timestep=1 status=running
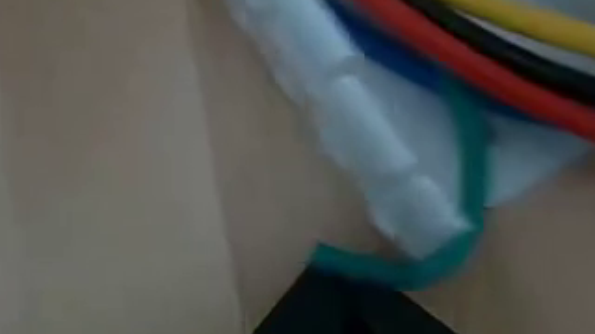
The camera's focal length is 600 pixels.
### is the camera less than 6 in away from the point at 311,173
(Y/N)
Y

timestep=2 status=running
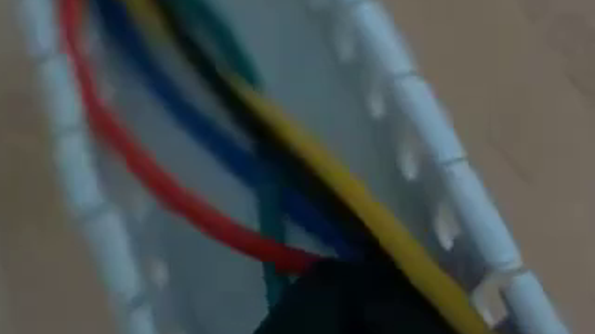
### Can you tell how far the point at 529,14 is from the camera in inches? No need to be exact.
Depth: 6 in.

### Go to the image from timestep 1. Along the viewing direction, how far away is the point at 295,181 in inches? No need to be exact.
Somewhere near 5 in.

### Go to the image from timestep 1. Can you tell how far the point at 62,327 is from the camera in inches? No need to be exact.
5 in from the camera.

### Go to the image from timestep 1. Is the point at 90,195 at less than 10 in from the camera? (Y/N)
Y

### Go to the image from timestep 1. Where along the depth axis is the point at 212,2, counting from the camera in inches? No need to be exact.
Approximately 5 in.

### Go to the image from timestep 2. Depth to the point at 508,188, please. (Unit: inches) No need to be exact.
Roughly 5 in from the viewpoint.

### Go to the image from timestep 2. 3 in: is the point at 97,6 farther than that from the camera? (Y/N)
Y

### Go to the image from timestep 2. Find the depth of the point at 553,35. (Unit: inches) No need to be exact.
That's 5 in.

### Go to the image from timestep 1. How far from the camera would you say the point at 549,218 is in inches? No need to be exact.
Its depth is about 4 in.

